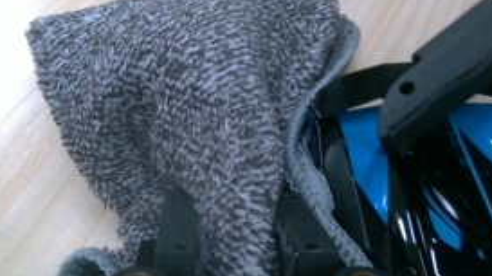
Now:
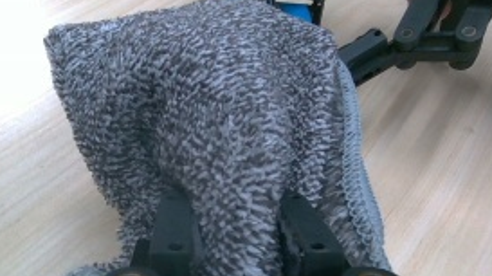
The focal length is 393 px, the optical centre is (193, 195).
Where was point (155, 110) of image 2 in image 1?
moved
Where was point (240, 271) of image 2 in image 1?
moved
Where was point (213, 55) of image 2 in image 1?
moved
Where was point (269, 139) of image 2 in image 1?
moved
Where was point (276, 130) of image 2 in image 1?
moved
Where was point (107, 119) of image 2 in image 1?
moved
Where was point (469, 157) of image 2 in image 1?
out of view
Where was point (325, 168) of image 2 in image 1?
moved
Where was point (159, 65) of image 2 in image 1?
moved
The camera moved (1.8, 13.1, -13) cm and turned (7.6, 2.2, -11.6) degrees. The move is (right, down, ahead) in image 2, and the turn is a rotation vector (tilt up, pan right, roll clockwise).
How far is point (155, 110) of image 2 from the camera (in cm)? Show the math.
Match in image 1: it moved, so can't triangulate
Depth: about 8.8 cm
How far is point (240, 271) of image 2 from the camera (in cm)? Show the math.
Match in image 1: it moved, so can't triangulate
Depth: about 6.9 cm
